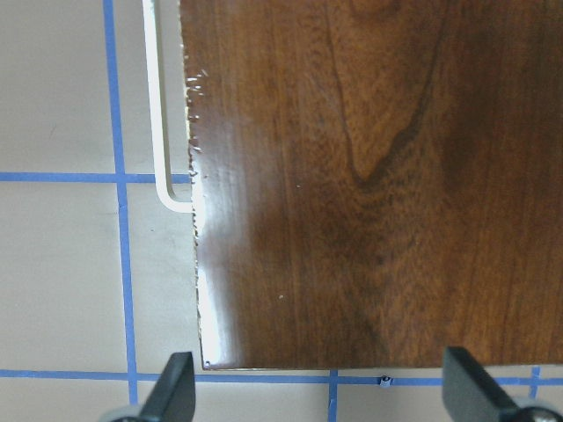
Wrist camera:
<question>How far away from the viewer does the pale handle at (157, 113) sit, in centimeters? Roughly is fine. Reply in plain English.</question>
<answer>The distance between the lens and the pale handle at (157, 113) is 28 cm.</answer>
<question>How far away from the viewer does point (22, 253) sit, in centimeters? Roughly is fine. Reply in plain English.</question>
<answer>The distance between the lens and point (22, 253) is 46 cm.</answer>
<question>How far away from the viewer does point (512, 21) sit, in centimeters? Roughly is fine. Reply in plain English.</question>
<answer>The distance between the lens and point (512, 21) is 22 cm.</answer>
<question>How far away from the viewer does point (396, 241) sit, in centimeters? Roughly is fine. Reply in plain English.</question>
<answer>The distance between the lens and point (396, 241) is 24 cm.</answer>
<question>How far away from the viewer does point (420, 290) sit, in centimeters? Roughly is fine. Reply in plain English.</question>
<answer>The distance between the lens and point (420, 290) is 24 cm.</answer>
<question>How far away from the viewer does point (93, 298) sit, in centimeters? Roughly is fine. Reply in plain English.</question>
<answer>The distance between the lens and point (93, 298) is 47 cm.</answer>
